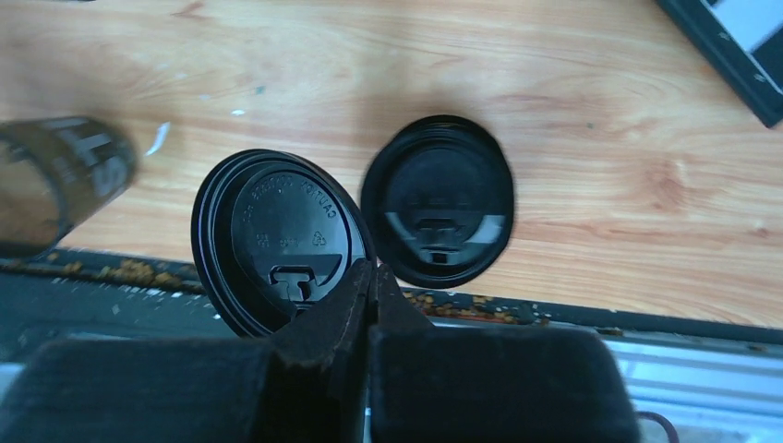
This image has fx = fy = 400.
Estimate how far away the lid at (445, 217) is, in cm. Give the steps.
Real size ~ 9.8 cm
Edge pixels: (412, 124), (468, 281)
Size in the image = sqrt((468 - 412)**2 + (281 - 124)**2) = 167 px
Depth = focal length * real size / size in the image = 400 * 9.8 / 167 = 23.5 cm
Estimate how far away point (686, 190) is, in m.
0.29
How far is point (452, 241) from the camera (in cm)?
23.6
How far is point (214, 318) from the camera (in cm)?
38.0
